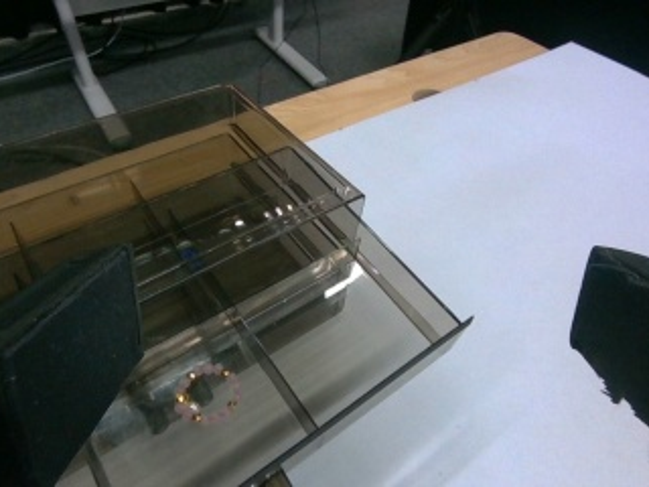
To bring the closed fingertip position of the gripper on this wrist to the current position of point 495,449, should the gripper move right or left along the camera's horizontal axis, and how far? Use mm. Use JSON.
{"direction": "right", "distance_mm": 88}

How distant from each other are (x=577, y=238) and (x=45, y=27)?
2.020m

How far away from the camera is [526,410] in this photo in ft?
0.859

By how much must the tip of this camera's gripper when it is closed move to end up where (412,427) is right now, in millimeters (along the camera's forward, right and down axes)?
(136, 43, 96)

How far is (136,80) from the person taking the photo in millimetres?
1566

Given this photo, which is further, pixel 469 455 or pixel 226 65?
pixel 226 65

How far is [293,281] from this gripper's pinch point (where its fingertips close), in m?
0.107

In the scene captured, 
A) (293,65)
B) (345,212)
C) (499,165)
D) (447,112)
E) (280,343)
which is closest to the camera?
(345,212)

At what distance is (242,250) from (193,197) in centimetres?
11.7

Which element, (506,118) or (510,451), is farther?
(506,118)

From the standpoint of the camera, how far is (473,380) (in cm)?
27.2

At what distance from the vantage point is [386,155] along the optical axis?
1.347 ft

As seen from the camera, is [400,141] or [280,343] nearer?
[280,343]

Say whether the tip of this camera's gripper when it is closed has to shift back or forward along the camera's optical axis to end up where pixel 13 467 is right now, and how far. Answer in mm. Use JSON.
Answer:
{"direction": "back", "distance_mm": 57}

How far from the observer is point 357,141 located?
1.382 feet

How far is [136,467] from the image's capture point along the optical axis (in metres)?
0.223

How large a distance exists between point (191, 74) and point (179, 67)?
65 mm

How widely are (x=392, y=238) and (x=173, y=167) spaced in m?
0.169

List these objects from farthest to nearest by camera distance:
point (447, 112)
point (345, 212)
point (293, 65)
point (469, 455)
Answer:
point (293, 65), point (447, 112), point (469, 455), point (345, 212)

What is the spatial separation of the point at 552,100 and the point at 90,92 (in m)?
1.430

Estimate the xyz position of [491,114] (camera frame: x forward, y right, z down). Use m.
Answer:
(0.470, 0.177, -0.137)

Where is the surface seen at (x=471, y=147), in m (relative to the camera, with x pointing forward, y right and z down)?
(0.428, 0.142, -0.093)

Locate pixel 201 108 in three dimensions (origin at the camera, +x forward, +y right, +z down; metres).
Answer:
(0.278, -0.078, -0.086)

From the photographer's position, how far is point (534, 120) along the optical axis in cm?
46.8

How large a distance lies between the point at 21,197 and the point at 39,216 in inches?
0.61

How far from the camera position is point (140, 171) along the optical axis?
27.9cm

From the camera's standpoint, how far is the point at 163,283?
6.96 inches
